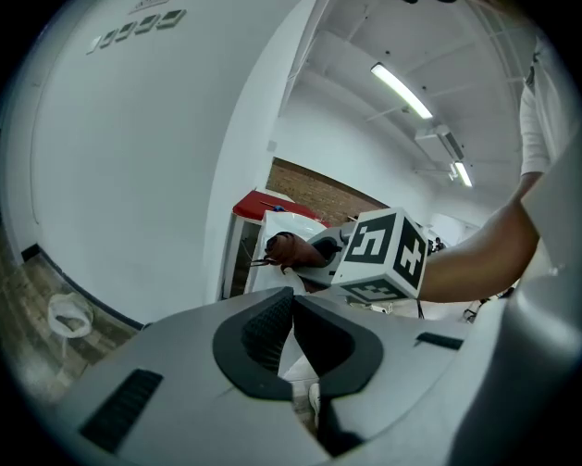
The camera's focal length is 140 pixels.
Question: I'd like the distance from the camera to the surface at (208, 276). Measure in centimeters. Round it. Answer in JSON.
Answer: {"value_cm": 50}

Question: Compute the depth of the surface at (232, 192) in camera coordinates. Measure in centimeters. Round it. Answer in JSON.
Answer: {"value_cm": 62}

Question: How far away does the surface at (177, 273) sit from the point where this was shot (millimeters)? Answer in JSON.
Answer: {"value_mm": 394}

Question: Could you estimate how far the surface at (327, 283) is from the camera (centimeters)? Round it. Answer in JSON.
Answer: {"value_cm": 19}

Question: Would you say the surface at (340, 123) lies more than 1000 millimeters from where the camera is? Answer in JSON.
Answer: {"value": true}

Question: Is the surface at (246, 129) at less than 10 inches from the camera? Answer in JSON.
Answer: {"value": false}

